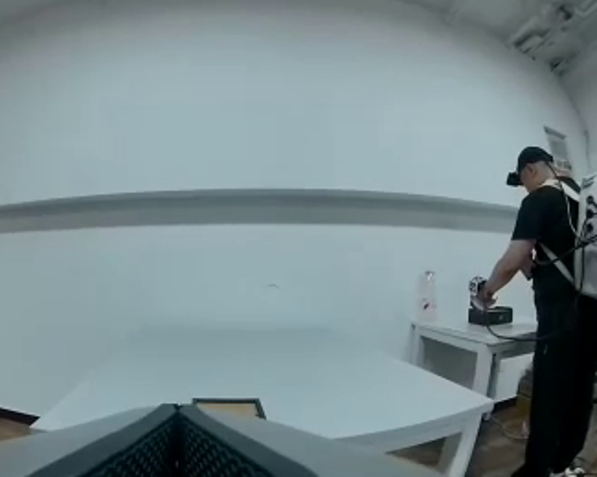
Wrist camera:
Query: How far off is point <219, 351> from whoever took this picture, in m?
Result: 0.94 meters or so.
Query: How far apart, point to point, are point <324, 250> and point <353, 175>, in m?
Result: 0.42 meters or so.
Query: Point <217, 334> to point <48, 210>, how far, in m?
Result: roughly 1.24 meters
